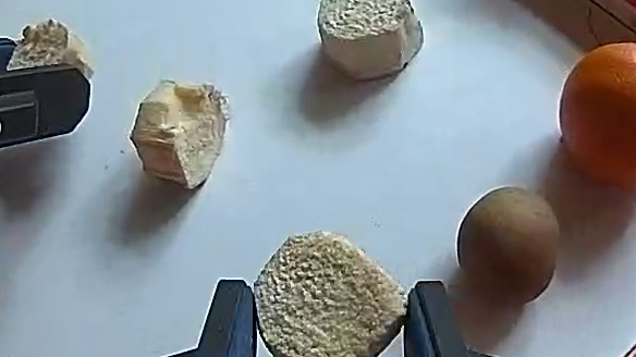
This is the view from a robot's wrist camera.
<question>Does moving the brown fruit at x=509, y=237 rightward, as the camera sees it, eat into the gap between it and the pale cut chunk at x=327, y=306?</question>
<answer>no</answer>
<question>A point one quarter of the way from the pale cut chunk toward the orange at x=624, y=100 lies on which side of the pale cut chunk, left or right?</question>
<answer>right</answer>
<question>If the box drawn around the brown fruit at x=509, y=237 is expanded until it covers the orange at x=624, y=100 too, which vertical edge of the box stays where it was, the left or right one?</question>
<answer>left</answer>
